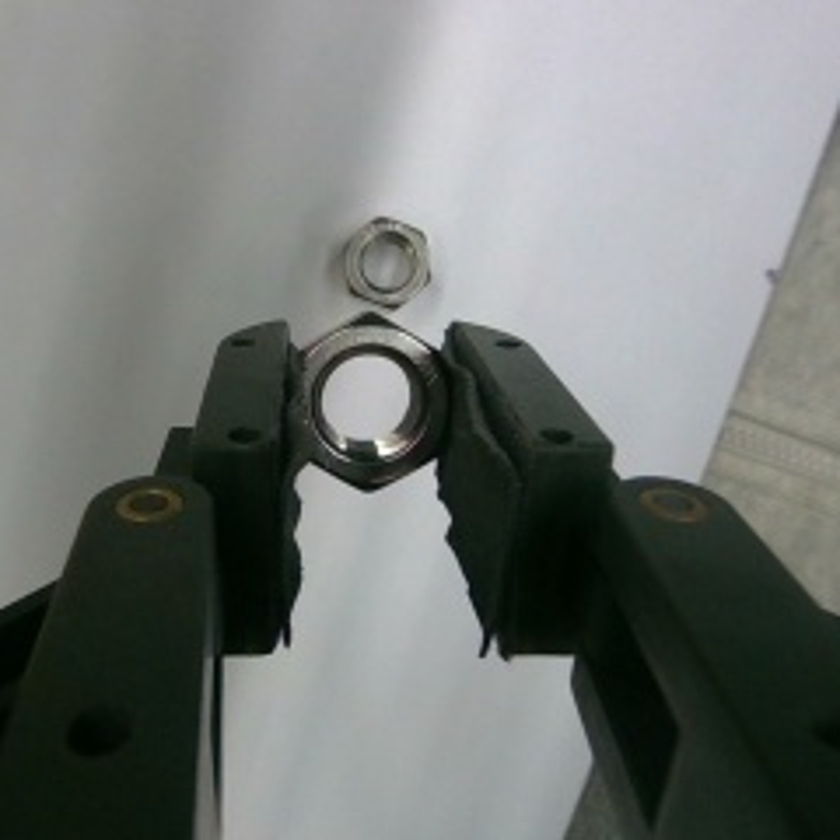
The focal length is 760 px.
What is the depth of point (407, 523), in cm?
20.6
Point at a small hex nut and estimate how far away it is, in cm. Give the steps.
Location: (393, 232)
Opposite edges: (344, 262), (428, 262)
Apparent size = 428 - 344 = 84 px
Physical size: about 2.1 cm
Depth = focal length * physical size / apparent size = 760 * 2.1 / 84 = 19.0 cm
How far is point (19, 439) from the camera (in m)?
0.207
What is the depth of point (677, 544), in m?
0.070
